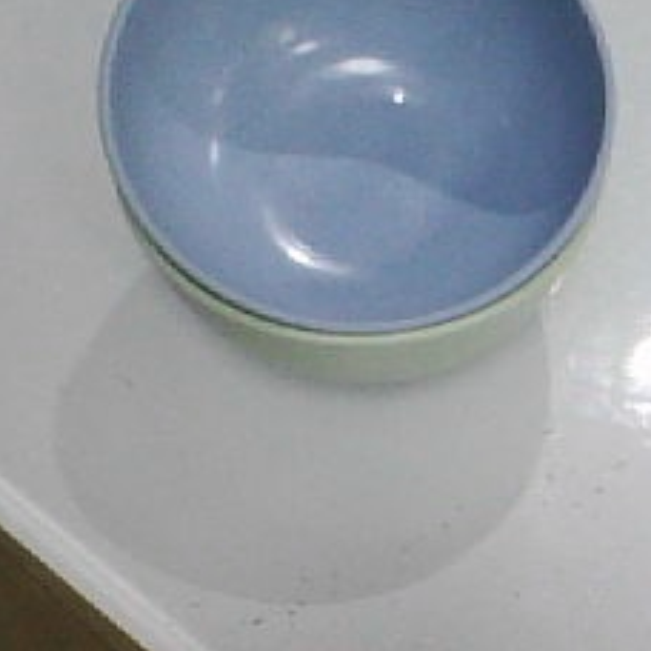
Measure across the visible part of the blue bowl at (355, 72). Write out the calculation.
Actual span: about 13.3 cm
Edge pixels: (101, 102), (606, 102)
Apparent span = 606 - 101 = 505 px
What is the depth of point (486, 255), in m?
0.40
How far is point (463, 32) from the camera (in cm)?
41.0
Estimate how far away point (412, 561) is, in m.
0.38
